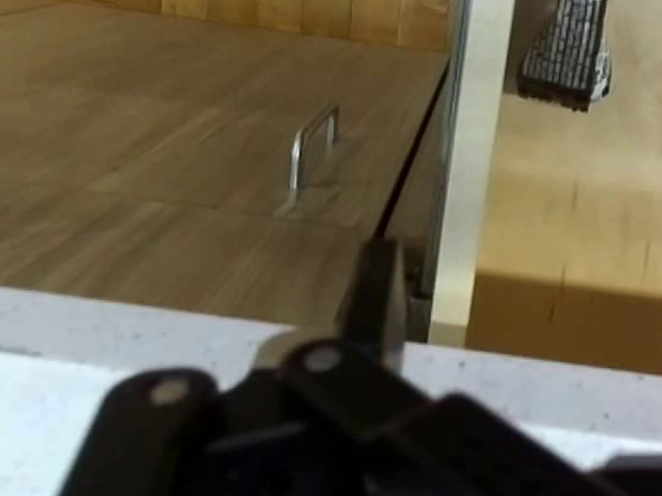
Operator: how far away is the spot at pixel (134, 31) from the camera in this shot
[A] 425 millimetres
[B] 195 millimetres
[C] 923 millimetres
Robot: [C] 923 millimetres
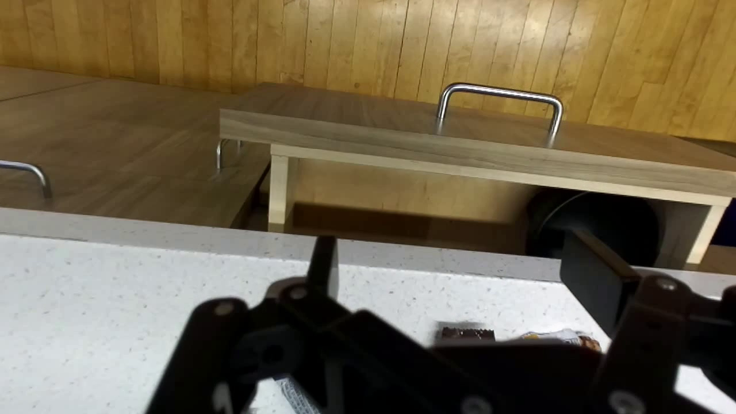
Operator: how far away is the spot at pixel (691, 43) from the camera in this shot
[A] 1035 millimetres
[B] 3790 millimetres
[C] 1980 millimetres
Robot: [A] 1035 millimetres
